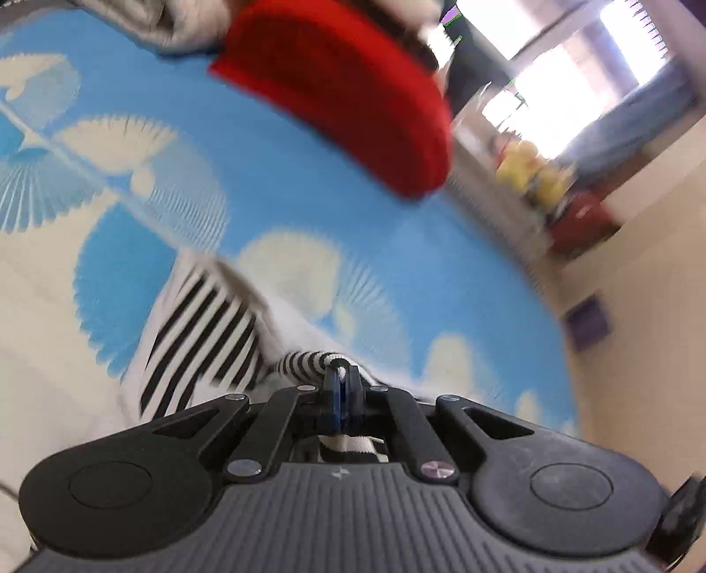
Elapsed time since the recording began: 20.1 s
How far away does the spot at (354, 88) sit from the point where this was shot? Measure in inches.
20.1 inches
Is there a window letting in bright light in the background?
Yes, there is
Identify the one closer to the camera: the spot at pixel (589, 281) or the spot at pixel (497, 444).
The spot at pixel (497, 444)
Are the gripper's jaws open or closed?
The gripper's jaws are closed.
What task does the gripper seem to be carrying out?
Handling or folding clothing
Along the viewing direction, how far away is the spot at pixel (190, 356)? Measure in inches.
9.3 inches
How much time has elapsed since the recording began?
20.1 seconds have elapsed since the recording began.
